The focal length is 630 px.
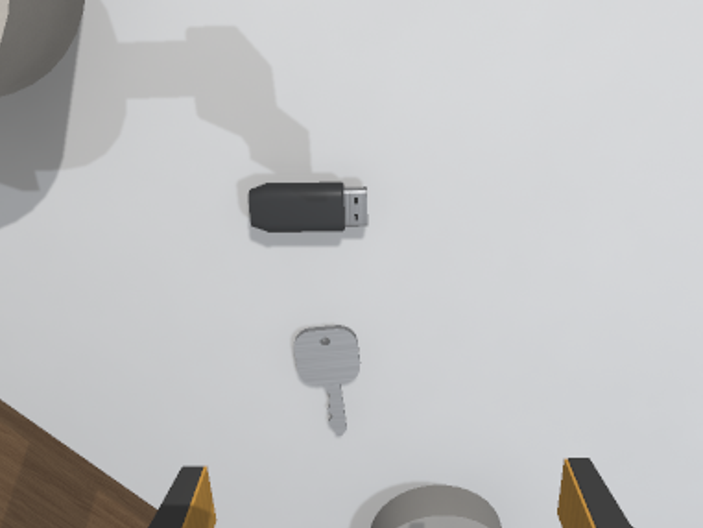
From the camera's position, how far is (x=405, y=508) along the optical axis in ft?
0.918

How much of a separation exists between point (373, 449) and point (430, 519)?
0.039 m

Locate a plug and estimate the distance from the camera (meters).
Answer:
[307, 207], 0.225 meters

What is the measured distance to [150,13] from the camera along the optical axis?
0.699 feet

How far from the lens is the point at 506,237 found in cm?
24.0

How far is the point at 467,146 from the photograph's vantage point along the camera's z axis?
8.93 inches

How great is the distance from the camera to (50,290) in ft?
0.829

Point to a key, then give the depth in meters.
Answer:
[329,364], 0.259 meters

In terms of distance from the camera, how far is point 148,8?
0.212 meters

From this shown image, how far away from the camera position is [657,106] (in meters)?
0.220

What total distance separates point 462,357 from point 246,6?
0.155m

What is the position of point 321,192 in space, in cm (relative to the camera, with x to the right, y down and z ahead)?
(-1.0, -2.5, 22.4)

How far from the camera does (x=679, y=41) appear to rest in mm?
211

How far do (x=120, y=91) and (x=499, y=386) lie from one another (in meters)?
0.186

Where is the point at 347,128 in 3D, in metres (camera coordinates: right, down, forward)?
(-0.001, -0.048, 0.225)
